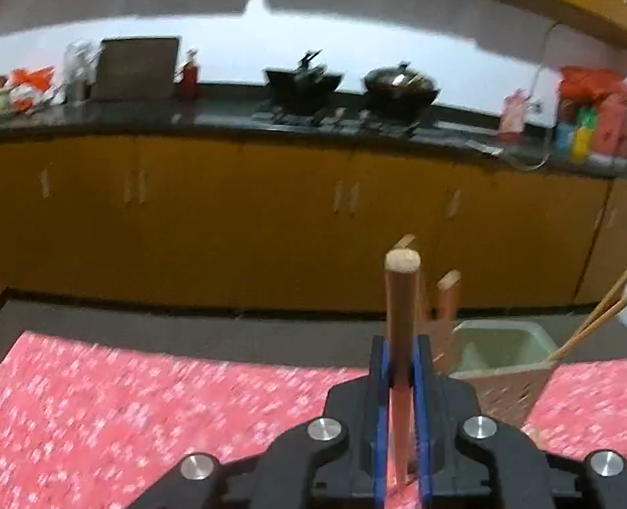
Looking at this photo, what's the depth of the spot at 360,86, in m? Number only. 1.78
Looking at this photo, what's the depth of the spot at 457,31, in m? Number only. 1.67
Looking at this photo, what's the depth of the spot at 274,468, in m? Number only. 0.07
